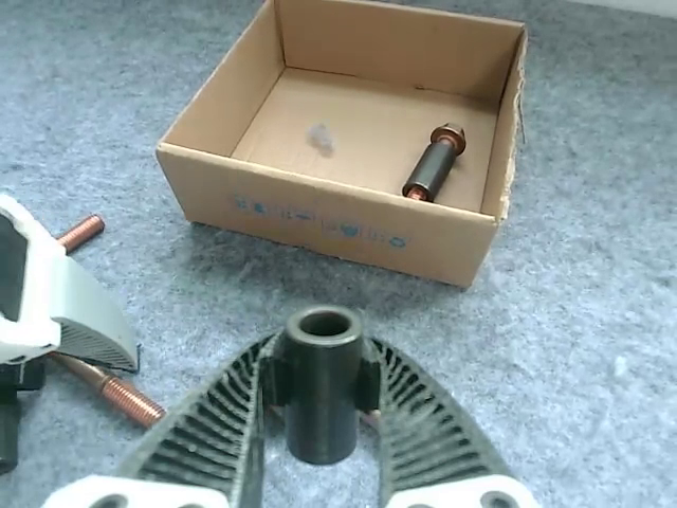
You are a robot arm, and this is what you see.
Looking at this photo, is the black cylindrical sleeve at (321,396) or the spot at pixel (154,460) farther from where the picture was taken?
The black cylindrical sleeve at (321,396)
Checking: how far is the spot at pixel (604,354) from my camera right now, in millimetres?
212mm
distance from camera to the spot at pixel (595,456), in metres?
0.187m
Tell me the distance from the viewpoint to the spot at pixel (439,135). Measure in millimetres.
269mm
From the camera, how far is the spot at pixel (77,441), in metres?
0.194m
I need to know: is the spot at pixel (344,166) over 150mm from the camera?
Yep
